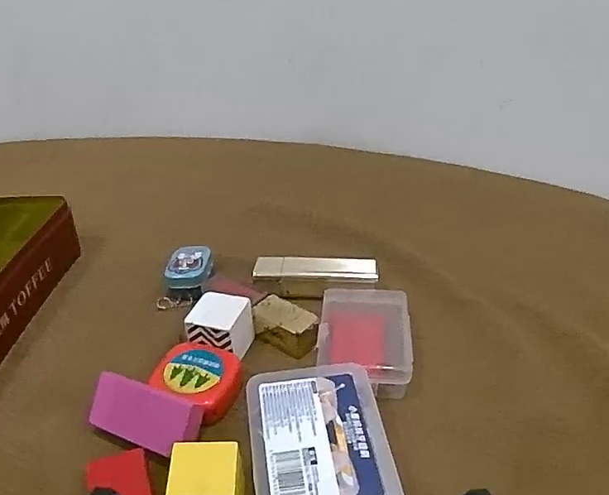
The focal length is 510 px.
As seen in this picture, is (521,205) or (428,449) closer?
(428,449)

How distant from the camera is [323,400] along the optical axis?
0.212 m

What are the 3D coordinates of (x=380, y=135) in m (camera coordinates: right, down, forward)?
(0.076, -0.116, 0.512)

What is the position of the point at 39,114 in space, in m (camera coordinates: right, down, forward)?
(-0.362, -0.200, 0.629)

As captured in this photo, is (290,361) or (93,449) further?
(290,361)

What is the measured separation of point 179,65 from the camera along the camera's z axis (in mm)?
536

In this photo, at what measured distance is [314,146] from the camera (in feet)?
1.768

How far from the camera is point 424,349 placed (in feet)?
0.942

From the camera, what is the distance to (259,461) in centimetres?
18.8

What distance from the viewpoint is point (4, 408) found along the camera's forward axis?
250 millimetres

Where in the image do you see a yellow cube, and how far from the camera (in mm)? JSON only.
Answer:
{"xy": [203, 485], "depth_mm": 178}

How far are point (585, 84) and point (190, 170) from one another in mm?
393

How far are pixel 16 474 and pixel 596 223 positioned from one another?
47.9cm

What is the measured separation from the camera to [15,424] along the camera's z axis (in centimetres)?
24.0

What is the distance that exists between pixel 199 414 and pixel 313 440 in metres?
0.054

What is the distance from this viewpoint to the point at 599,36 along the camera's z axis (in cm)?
37.7

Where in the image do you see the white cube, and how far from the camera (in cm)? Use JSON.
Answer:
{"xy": [217, 319], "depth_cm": 25.9}

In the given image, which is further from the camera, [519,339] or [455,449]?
[519,339]

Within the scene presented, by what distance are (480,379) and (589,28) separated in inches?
13.27
